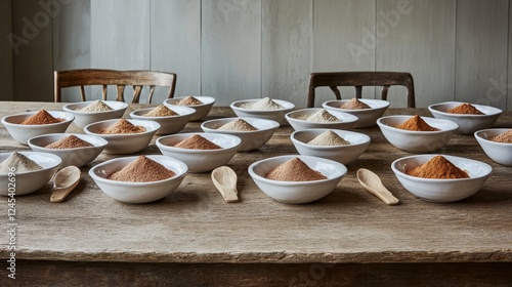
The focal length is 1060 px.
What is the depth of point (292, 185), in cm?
180.8
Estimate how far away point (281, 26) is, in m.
3.890
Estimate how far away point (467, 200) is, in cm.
187.4
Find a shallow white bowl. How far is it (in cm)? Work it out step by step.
Pixel: (137, 188)
Edges: (94, 181), (182, 179)
Apparent span = √((182 - 94)² + (181 - 179)²) = 88 px
Physical span ≈ 15.3 cm
Distance = focal length · physical span / apparent span = 1060 · 15.3 / 88 = 184.3 cm
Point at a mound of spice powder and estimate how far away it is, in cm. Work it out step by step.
Pixel: (142, 171)
Edges: (108, 177), (173, 171)
Apparent span = √((173 - 108)² + (177 - 171)²) = 65 px
Physical span ≈ 11.7 cm
Distance = focal length · physical span / apparent span = 1060 · 11.7 / 65 = 190.8 cm
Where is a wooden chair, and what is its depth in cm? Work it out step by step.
Pixel: (114, 80)
Edges: (54, 81), (175, 82)
Apparent span = √((175 - 54)² + (82 - 81)²) = 121 px
Physical span ≈ 36.6 cm
Distance = focal length · physical span / apparent span = 1060 · 36.6 / 121 = 320.6 cm
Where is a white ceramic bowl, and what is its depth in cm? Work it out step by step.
Pixel: (442, 183)
Edges: (396, 176), (484, 180)
Apparent span = √((484 - 396)² + (180 - 176)²) = 88 px
Physical span ≈ 15.3 cm
Distance = focal length · physical span / apparent span = 1060 · 15.3 / 88 = 184.3 cm
